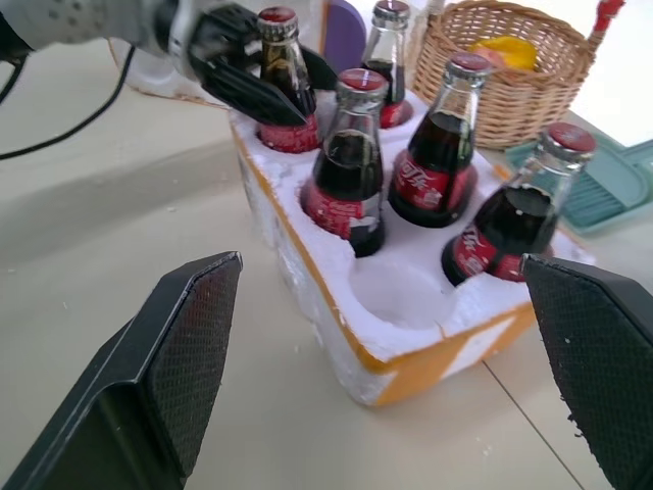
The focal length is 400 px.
**What's the distance from my viewpoint to the white styrofoam crate at (337, 306), in cm? Just the number.**
22.6

**What's the distance from my viewpoint to the spot at pixel (580, 312), in cm? Just the number.**
7.7

**the depth at the spot at pixel (208, 265), in cm? Just the number.**
8.5

**Need depth of the spot at pixel (467, 111) from the camera. I need it in cm. Just the number.**
25.7

**Can you tell me whether the spot at pixel (404, 240) or the spot at pixel (147, 332) is closer to the camera?**
spot at pixel (147, 332)

**Can you tell how far the spot at pixel (262, 138) is from the camera, in cm? Just the number.**
31.7

**Are the camera and the spot at pixel (396, 124) separated by more than 47 centimetres? True or false?**
False.

